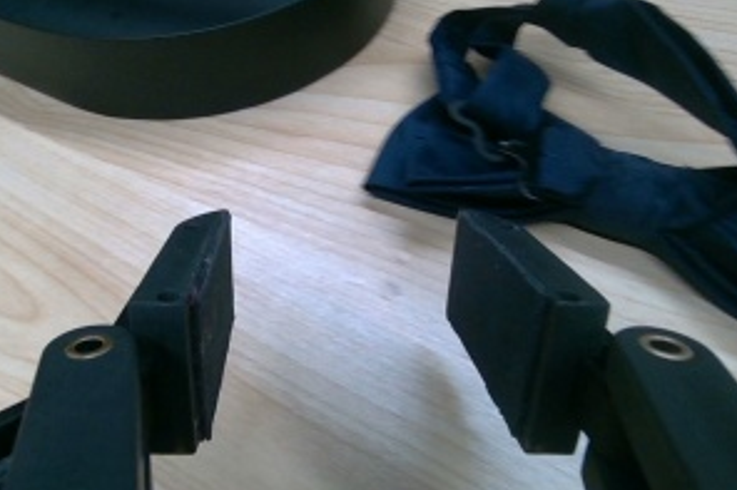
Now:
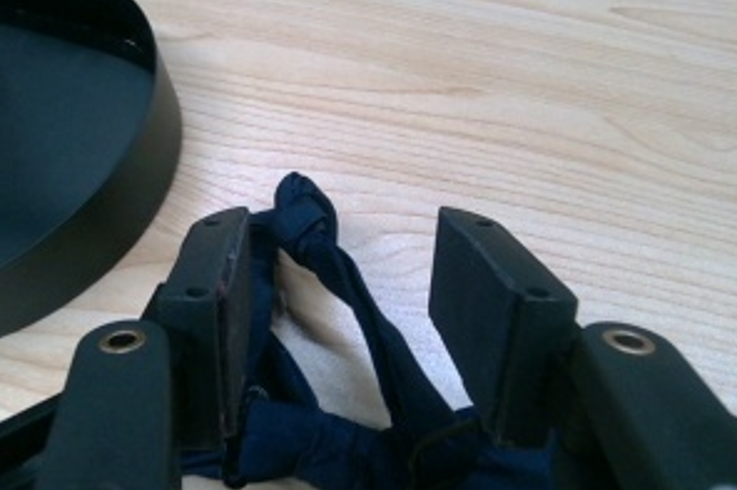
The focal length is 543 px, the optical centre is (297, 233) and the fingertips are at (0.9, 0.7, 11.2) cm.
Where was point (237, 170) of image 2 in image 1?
[457, 0]
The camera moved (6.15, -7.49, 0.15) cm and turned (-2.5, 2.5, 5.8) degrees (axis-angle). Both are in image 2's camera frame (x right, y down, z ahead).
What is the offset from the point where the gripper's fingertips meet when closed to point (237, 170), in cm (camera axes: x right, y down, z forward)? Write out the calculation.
Same point in image 1: (457, 0)
Lens distortion: small
With the camera's turn undone = (457, 0) rotated by (2.5, -2.5, -5.8) degrees = (409, -40)
Shift in y = -40 − 170 = -210 px
Pixels from centre = -40 − 233 = -273 px
Depth = (focal length × move down − pixels from centre × move ahead) ÷ shift = (543 × (-7.49) − (-273) × 0.15) ÷ (-210) = (-4067.07 − (-40.95)) ÷ (-210) = -4026.12 ÷ (-210) = 19.2 cm
Right of the camera = (x − centre x) × depth ÷ focal length = (237 − 297) × 19.2 ÷ 543 = -2.1 cm
Down from the camera = (y − centre y) × depth ÷ focal length = (170 − 233) × 19.2 ÷ 543 = -2.2 cm
From the fingertips = (right, down, depth) − fingertips = (-2.1, -2.2, 19.2) − (0.9, 0.7, 11.2) = (-3.0, -2.9, 8.0) cm
Between the fingers? no
